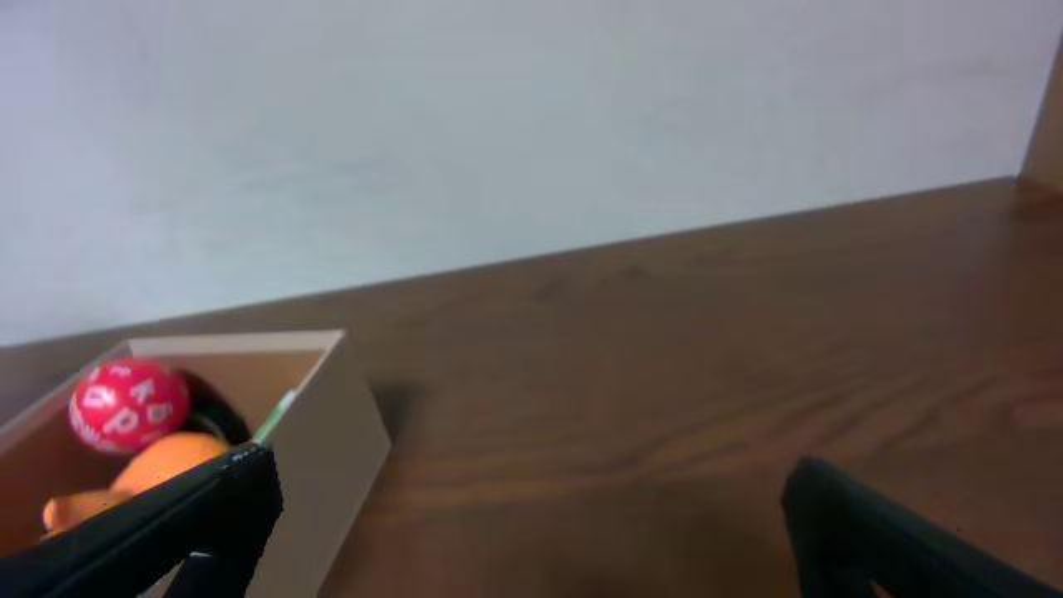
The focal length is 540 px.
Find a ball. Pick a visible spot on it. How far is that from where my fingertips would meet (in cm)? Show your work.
Where the fingertips would meet: at (525, 494), depth ~ 9.5 cm
Ball: at (127, 407), depth ~ 34.0 cm
Ahead = object depth - fingertip depth = 34.0 - 9.5 = 24.5 cm
Right of the fingertips ~ -25.4 cm
Down from the fingertips ~ 3.6 cm
Distance = sqrt(ahead**2 + right**2 + down**2) = sqrt(24.5**2 + (-25.4)**2 + 3.6**2) = 35.5 cm
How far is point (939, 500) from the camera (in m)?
0.29
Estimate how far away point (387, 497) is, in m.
0.35
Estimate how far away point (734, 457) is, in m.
0.34
